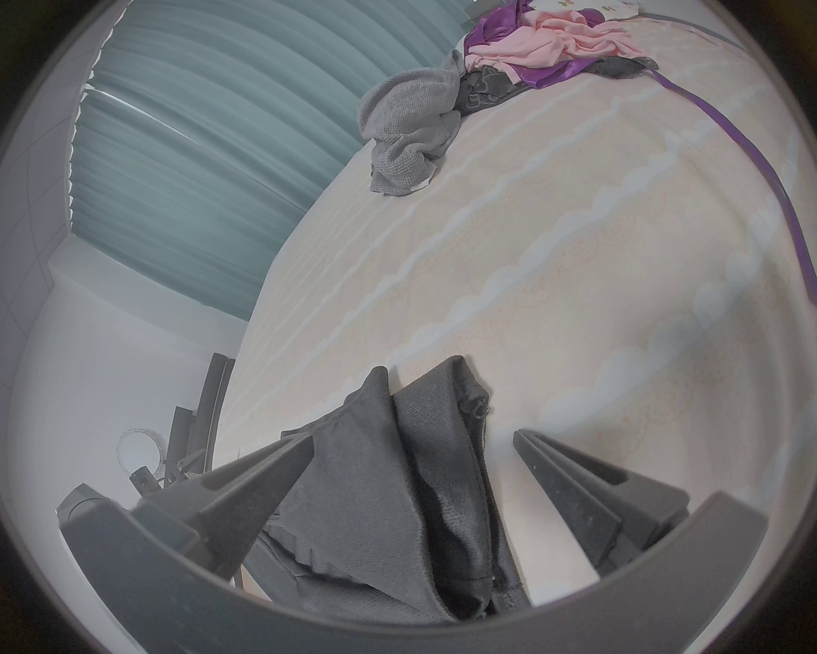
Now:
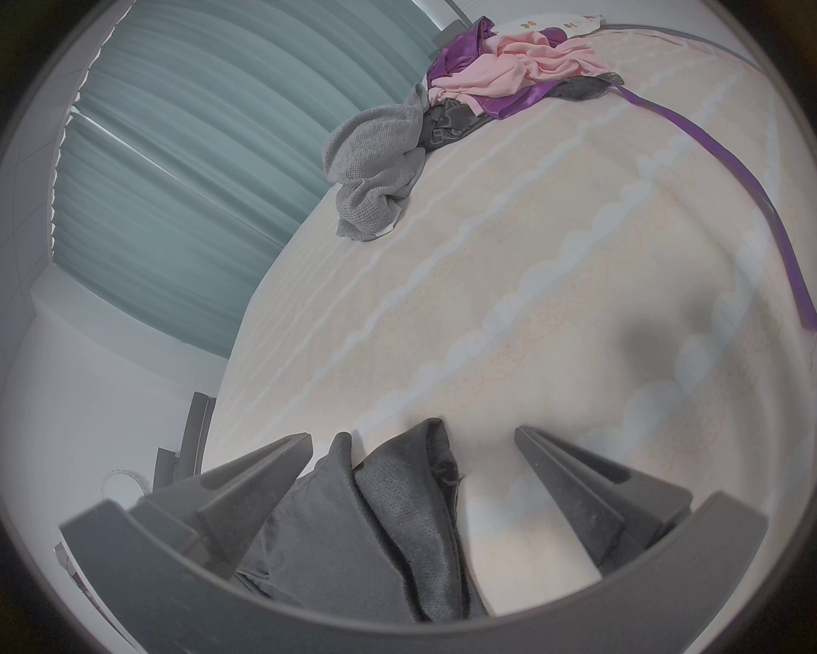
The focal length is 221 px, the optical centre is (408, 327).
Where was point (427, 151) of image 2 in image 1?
[462, 114]
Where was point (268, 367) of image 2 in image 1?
[294, 319]
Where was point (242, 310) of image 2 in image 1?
[264, 274]
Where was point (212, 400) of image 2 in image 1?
[231, 361]
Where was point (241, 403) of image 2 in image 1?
[264, 356]
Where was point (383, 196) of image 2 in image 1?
[420, 152]
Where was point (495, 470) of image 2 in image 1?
[529, 390]
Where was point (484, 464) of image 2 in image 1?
[518, 385]
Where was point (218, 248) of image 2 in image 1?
[241, 212]
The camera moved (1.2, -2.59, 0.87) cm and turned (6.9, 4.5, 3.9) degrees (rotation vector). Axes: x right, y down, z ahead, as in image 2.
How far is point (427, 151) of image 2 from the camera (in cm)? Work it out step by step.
In image 1: (462, 114)
Lens distortion: too large to triangulate
Estimated depth ≈ 29.7 cm
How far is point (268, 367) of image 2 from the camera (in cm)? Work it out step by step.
In image 1: (294, 319)
Lens distortion: too large to triangulate
Estimated depth ≈ 34.1 cm
